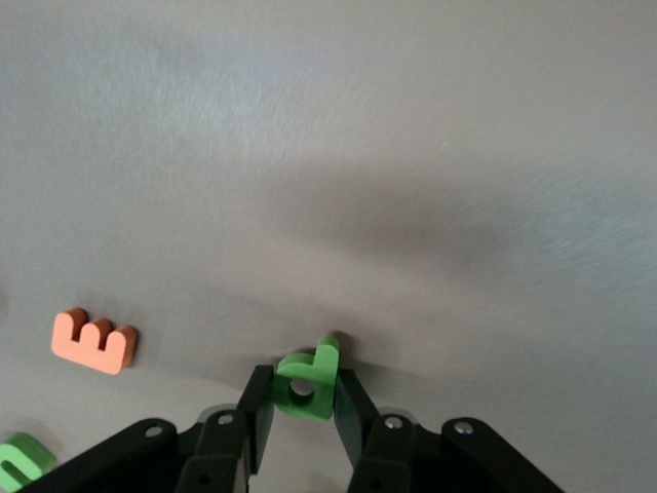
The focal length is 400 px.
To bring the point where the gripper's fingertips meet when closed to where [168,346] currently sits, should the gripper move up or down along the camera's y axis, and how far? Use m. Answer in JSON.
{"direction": "up", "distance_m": 0.023}

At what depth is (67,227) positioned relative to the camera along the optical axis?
15.6cm

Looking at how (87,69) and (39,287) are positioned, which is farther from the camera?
(39,287)

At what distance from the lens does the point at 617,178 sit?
133 millimetres

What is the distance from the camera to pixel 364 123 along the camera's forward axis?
0.448ft

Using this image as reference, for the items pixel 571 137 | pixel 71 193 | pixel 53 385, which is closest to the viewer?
pixel 571 137

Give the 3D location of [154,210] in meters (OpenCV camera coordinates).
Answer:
(-0.068, -0.016, 0.151)

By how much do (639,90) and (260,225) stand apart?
5.25 inches

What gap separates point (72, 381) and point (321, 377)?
113 mm

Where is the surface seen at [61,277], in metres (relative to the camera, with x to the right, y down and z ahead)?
(-0.111, 0.011, 0.162)

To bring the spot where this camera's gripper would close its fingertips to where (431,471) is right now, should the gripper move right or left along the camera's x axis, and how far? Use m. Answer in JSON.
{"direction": "right", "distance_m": 0.037}

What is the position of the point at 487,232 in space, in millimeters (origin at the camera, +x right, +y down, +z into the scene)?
(55, -6, 141)

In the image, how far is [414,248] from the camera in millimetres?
145

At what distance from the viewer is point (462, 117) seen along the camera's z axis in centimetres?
13.3

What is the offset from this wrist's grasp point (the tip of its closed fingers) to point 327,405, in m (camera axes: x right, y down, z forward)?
(0.009, -0.004, -0.013)

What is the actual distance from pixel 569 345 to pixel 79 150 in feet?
0.648

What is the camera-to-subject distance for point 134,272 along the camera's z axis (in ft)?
0.518

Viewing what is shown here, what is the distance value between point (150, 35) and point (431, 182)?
11.0 cm

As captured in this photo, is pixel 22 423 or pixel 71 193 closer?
pixel 71 193

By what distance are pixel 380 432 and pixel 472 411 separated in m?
0.066

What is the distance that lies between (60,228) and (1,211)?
0.025 metres

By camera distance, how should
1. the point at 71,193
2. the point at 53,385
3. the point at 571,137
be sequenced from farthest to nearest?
the point at 53,385 > the point at 71,193 > the point at 571,137

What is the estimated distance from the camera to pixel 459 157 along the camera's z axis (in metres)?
0.136

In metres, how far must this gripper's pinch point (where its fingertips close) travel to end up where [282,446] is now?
0.024

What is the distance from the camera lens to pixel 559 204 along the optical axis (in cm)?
13.6

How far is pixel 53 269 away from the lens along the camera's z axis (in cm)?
16.1

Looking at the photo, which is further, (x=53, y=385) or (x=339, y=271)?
(x=53, y=385)
